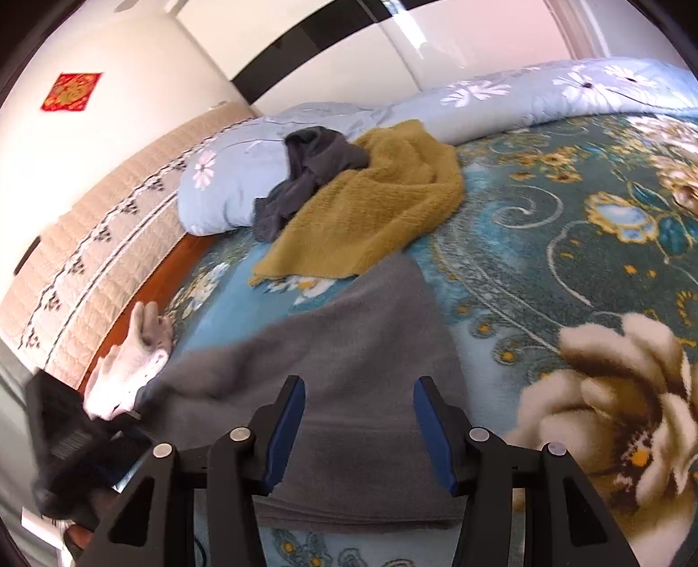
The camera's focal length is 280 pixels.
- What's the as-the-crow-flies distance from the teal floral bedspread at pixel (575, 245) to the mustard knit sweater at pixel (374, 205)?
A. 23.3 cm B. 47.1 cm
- A.
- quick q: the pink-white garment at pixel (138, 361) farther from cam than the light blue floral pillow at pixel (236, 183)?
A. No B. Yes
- A.
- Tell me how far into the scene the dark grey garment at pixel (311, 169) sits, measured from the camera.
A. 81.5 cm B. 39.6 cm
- B.
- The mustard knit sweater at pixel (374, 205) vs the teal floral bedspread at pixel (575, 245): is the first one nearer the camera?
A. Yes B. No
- B.
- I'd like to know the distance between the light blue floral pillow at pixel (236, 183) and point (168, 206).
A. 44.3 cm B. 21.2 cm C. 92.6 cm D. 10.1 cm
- A.
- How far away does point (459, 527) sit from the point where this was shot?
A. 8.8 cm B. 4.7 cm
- A.
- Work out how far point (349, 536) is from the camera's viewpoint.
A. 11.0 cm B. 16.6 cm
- A.
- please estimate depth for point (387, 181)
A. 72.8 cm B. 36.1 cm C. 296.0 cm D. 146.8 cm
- B.
